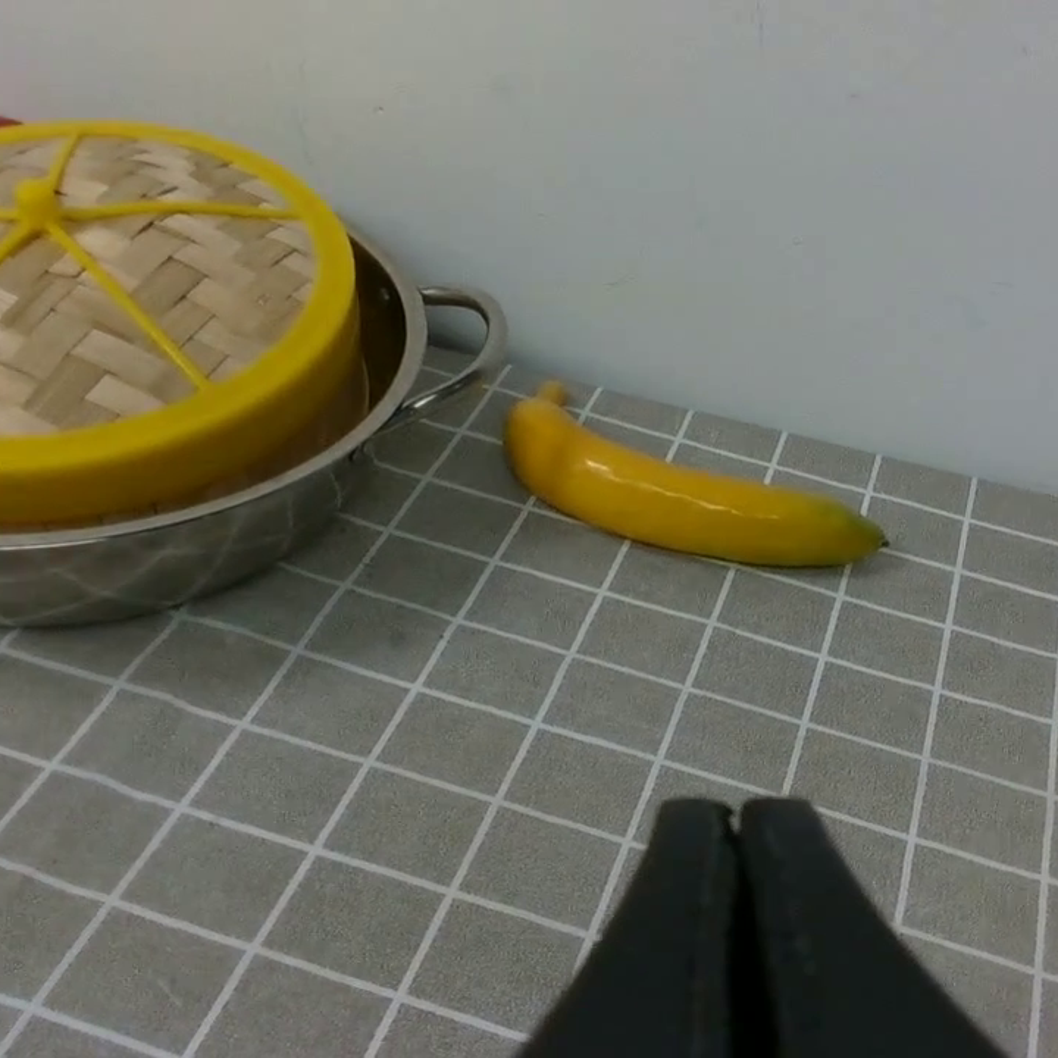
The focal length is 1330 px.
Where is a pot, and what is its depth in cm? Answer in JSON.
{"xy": [115, 570], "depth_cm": 46.4}
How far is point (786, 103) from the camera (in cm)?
57.0
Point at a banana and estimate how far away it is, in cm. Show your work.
Pixel: (697, 512)
Edge pixels: (505, 425), (837, 565)
Span in pixels = sqrt((837 - 505)^2 + (565 - 425)^2) = 360 px
Actual span ≈ 16.1 cm
Distance from the camera = focal length * actual span / span in pixels = 1330 * 16.1 / 360 = 59.5 cm
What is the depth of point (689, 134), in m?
0.590
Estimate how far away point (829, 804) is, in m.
0.487
